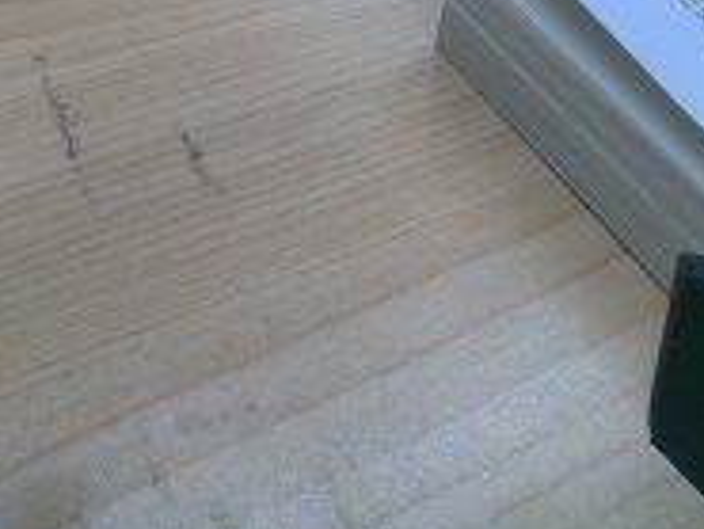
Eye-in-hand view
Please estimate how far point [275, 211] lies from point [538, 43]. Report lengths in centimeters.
About 5.3 centimeters apart.

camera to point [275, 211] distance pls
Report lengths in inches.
Close to 5.8 inches.

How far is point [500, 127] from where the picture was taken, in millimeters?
About 163 millimeters from the camera.

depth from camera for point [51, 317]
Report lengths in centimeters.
It's about 13.2 centimeters away.

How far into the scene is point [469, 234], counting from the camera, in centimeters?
The depth is 15.0 centimeters.

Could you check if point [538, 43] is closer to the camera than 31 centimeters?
yes

